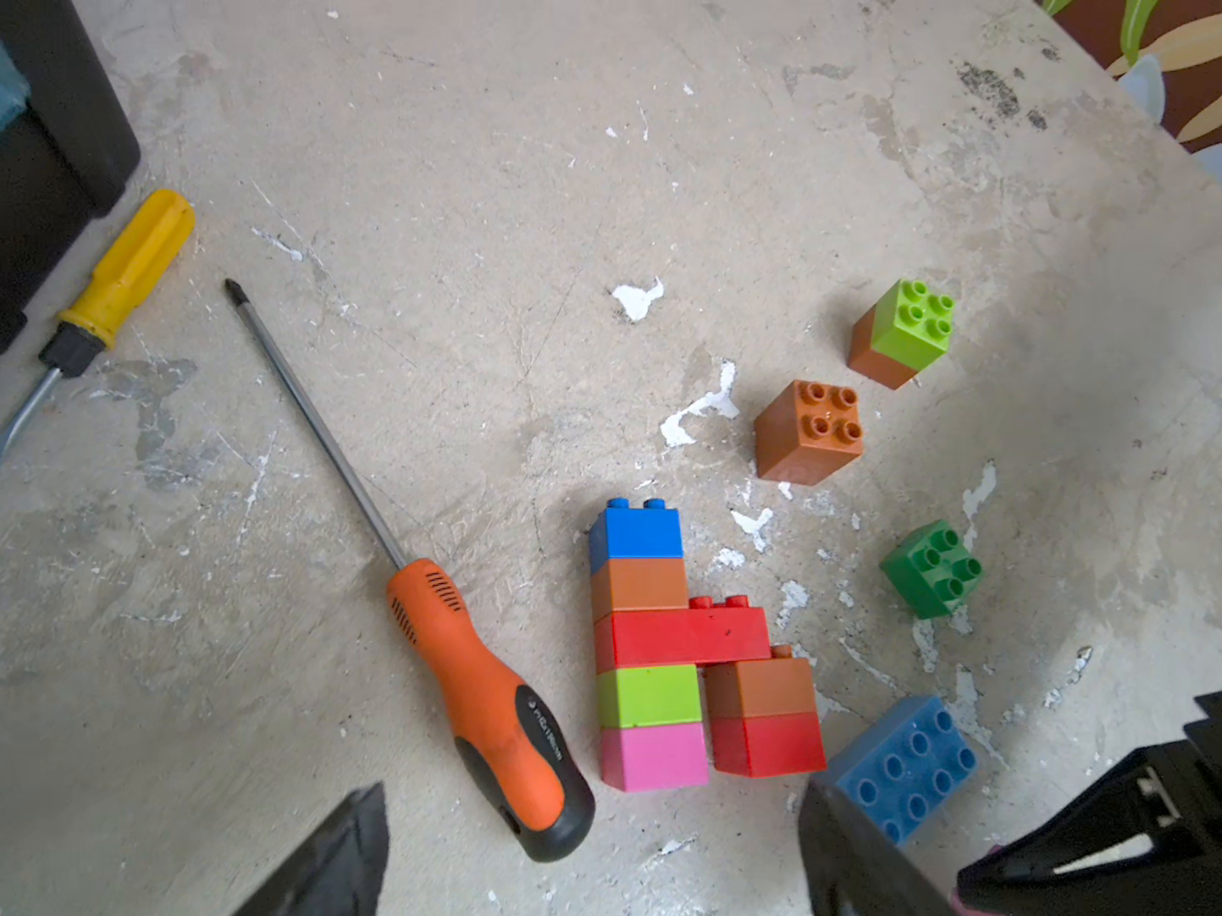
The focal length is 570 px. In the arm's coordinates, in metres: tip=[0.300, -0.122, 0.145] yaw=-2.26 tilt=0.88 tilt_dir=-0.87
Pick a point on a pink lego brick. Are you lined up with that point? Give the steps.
Pink lego brick: at (649, 756)
Going straight down, the gripper lands at: (537, 784)
Gap right in the picture ≈ 0.039 m
Gap up in the picture ≈ 0.008 m
Picture right, in the arm's axes = (cos(yaw), sin(yaw)) = (cos(-2.26), sin(-2.26)) = (-0.636, -0.772)
Picture up, in the arm's axes = (-sin(yaw), cos(yaw)) = (0.772, -0.636)
Move = gap right * picture right + gap up * picture up = 0.039 * (-0.636, -0.772) + 0.008 * (0.772, -0.636) = (-0.019, -0.035) m
New position = tip + move = (0.300, -0.122) + (-0.019, -0.035) = (0.281, -0.157) m
Distance to move = sqrt((-0.019)^2 + (-0.035)^2) = 0.040 m
Lined up (within 0.02 m)? 0.040 >= 0.02, so no
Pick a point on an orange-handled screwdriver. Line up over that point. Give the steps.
Orange-handled screwdriver: at (503, 725)
Going straight down, the gripper lands at: (537, 784)
Gap right in the picture ≈ -0.012 m
Gap up in the picture ≈ 0.017 m
Picture right, in the arm's axes = (cos(yaw), sin(yaw)) = (cos(-2.26), sin(-2.26)) = (-0.636, -0.772)
Picture up, in the arm's axes = (-sin(yaw), cos(yaw)) = (0.772, -0.636)
Move = gap right * picture right + gap up * picture up = -0.012 * (-0.636, -0.772) + 0.017 * (0.772, -0.636) = (0.021, -0.002) m
New position = tip + move = (0.300, -0.122) + (0.021, -0.002) = (0.321, -0.124) m
Distance to move = sqrt(0.021^2 + (-0.002)^2) = 0.021 m
Lined up to begin with (within 0.02 m)? 0.021 >= 0.02, so no
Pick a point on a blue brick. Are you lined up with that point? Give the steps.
Blue brick: at (904, 767)
Going straight down, the gripper lands at: (537, 784)
Gap right in the picture ≈ 0.150 m
Gap up in the picture ≈ 0.003 m
Picture right, in the arm's axes = (cos(yaw), sin(yaw)) = (cos(-2.26), sin(-2.26)) = (-0.636, -0.772)
Picture up, in the arm's axes = (-sin(yaw), cos(yaw)) = (0.772, -0.636)
Move = gap right * picture right + gap up * picture up = 0.150 * (-0.636, -0.772) + 0.003 * (0.772, -0.636) = (-0.093, -0.118) m
New position = tip + move = (0.300, -0.122) + (-0.093, -0.118) = (0.207, -0.240) m
Distance to move = sqrt((-0.093)^2 + (-0.118)^2) = 0.150 m
Lined up (within 0.02 m)? 0.150 >= 0.02, so no
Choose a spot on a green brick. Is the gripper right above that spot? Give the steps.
Green brick: at (932, 569)
Going straight down, the gripper lands at: (537, 784)
Gap right in the picture ≈ 0.184 m
Gap up in the picture ≈ 0.083 m
Picture right, in the arm's axes = (cos(yaw), sin(yaw)) = (cos(-2.26), sin(-2.26)) = (-0.636, -0.772)
Picture up, in the arm's axes = (-sin(yaw), cos(yaw)) = (0.772, -0.636)
Move = gap right * picture right + gap up * picture up = 0.184 * (-0.636, -0.772) + 0.083 * (0.772, -0.636) = (-0.053, -0.195) m
New position = tip + move = (0.300, -0.122) + (-0.053, -0.195) = (0.247, -0.317) m
Distance to move = sqrt((-0.053)^2 + (-0.195)^2) = 0.202 m
Lined up (within 0.02 m)? 0.202 >= 0.02, so no
